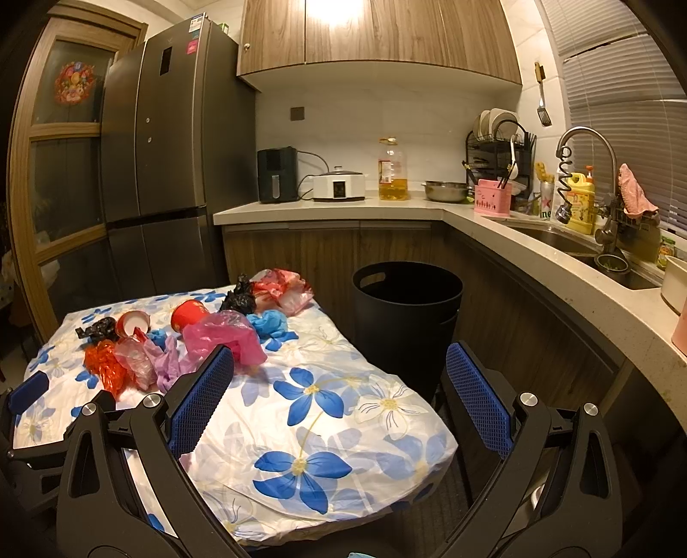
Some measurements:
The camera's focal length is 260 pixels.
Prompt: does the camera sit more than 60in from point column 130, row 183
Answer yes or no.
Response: No

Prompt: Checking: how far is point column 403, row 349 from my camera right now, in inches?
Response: 17.2in

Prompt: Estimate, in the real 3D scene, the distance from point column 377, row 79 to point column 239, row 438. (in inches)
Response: 65.1in

